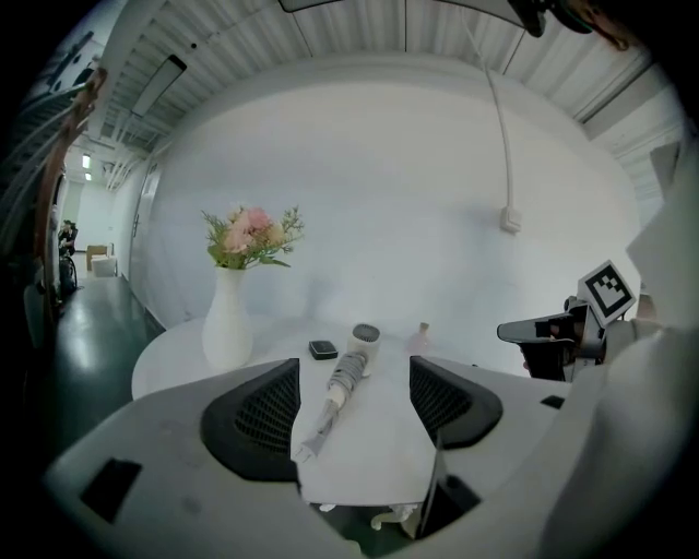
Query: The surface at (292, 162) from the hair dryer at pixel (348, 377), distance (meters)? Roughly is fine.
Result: 0.88
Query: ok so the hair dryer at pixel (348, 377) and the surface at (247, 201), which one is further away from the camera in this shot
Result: surface at (247, 201)
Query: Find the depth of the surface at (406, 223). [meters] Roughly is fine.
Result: 0.59
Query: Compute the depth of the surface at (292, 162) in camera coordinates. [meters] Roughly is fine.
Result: 0.67
